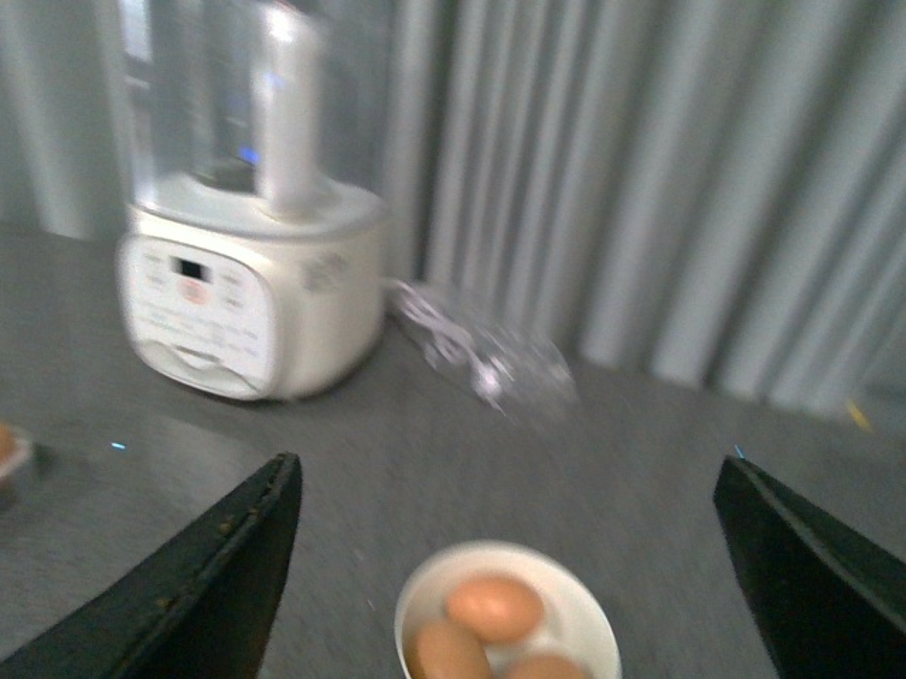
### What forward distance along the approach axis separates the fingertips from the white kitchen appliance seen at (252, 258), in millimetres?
342

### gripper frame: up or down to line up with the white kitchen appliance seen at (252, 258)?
down

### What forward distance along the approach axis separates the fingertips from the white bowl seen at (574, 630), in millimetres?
126

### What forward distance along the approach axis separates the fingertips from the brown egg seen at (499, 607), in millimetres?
125

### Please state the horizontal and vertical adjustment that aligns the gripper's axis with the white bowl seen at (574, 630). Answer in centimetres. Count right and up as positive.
+6.2, -24.0

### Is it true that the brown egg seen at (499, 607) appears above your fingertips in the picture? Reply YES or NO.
NO

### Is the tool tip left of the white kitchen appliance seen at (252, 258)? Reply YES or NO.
NO

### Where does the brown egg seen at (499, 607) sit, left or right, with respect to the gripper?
right

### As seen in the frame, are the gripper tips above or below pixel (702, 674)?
above

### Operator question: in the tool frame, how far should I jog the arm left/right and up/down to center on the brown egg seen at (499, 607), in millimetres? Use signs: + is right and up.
+17, -218

